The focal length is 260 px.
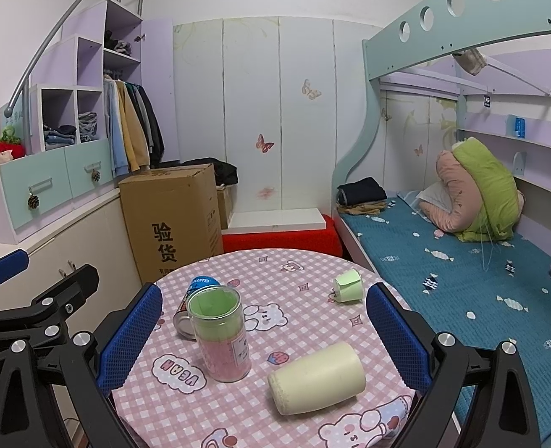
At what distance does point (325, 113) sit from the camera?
1702 millimetres

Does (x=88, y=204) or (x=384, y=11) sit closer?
(x=88, y=204)

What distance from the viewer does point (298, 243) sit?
1.63 metres

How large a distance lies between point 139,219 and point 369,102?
1.69 meters

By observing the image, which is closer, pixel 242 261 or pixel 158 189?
pixel 242 261

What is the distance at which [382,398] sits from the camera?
0.27m

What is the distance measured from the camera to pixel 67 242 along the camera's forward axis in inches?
30.13

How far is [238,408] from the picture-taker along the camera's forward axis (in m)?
0.28

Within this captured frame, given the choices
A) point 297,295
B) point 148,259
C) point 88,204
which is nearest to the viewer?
point 297,295

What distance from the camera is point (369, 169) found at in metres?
1.85

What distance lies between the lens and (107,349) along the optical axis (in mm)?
63

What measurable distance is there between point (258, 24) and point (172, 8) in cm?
70.5

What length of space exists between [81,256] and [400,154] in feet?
7.02

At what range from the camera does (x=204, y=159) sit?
1.76 meters

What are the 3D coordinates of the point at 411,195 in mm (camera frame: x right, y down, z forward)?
(1074, -214, 1822)

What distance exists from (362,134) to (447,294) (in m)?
1.30

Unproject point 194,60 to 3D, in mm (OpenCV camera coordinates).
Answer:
(-571, -1169, 1514)

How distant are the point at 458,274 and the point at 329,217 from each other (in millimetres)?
1115

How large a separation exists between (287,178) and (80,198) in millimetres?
1386

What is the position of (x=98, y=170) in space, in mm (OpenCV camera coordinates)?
(-913, -268, 1085)

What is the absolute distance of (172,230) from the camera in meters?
1.21

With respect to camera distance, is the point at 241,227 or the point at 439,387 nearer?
the point at 439,387

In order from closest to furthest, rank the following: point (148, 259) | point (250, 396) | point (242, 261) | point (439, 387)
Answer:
point (439, 387), point (250, 396), point (242, 261), point (148, 259)
